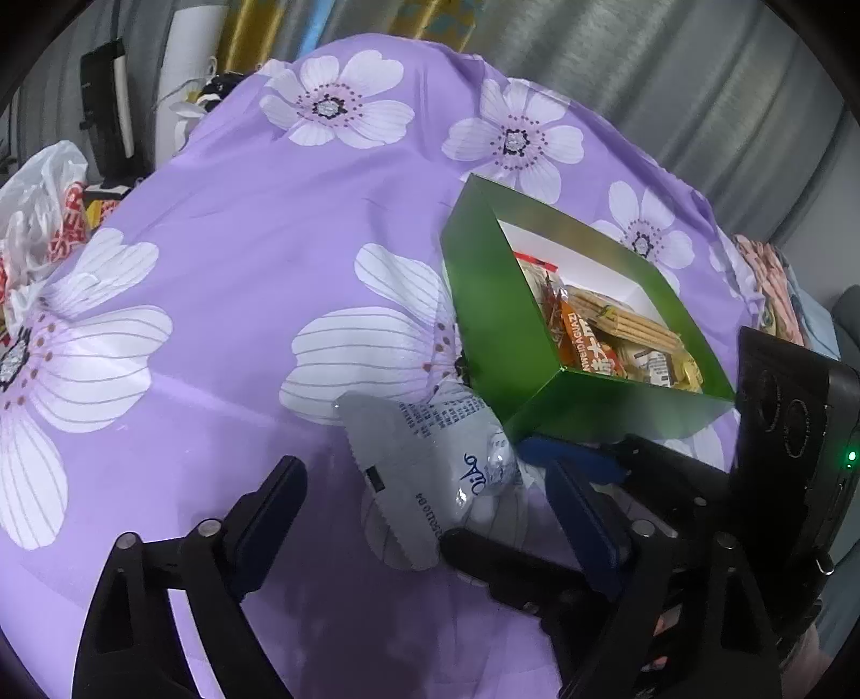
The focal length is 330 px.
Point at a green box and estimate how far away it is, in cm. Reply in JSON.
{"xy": [536, 394], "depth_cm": 13.7}
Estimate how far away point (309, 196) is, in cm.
24.2
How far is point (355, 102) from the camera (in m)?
0.370
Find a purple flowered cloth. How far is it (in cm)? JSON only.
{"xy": [270, 275], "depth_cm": 18.1}
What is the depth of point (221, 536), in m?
0.064
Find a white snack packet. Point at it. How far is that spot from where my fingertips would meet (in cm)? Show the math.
Where the fingertips would meet: pixel (426, 453), depth ≈ 13.1 cm
White snack packet: pixel (425, 462), depth ≈ 11.5 cm
Forward = object depth - fingertip depth = 11.5 - 13.1 = -1.6 cm
Right of the fingertips ≈ 0.0 cm
Down from the fingertips ≈ -0.1 cm
Distance = sqrt(forward^2 + right^2 + down^2) = sqrt((-1.6)^2 + 0.0^2 + (-0.1)^2) = 1.6 cm
